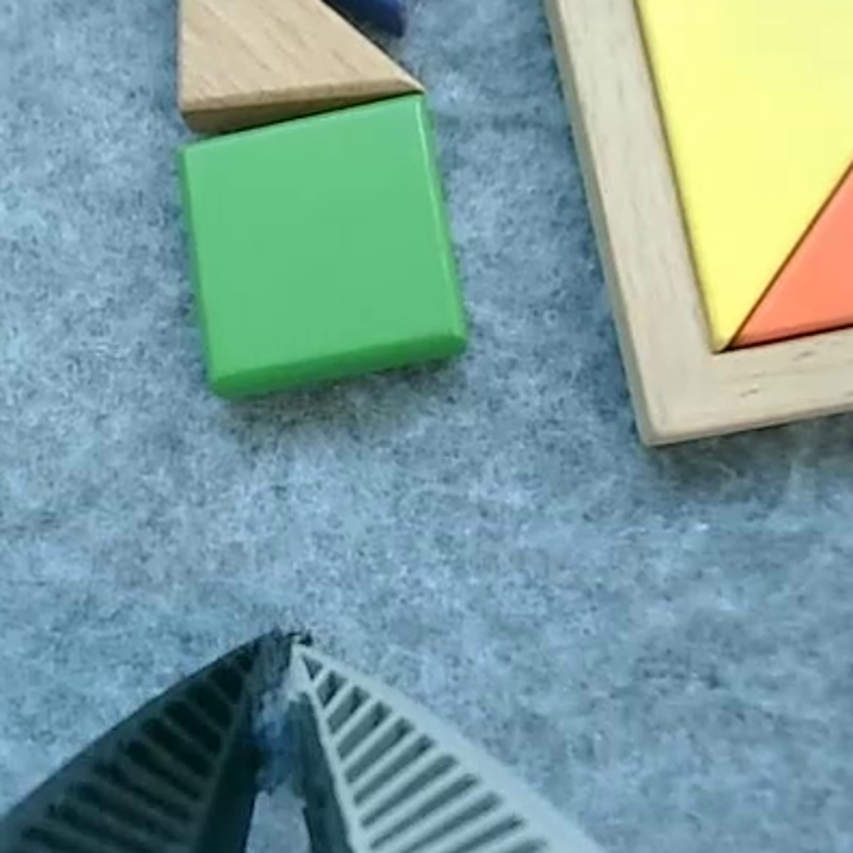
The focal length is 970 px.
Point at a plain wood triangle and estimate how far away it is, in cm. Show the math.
Position in the image: (287, 54)
Endpoints: (177, 61), (395, 61)
Apparent size = 395 − 177 = 218 px
Actual size ≈ 3.0 cm
Depth = focal length × actual size ÷ apparent size = 970 × 3.0 ÷ 218 = 13.3 cm
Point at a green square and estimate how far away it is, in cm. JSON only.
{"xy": [324, 246], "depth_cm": 12.8}
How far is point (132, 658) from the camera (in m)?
0.14
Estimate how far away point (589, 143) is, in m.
0.12
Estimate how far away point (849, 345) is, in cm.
11.7
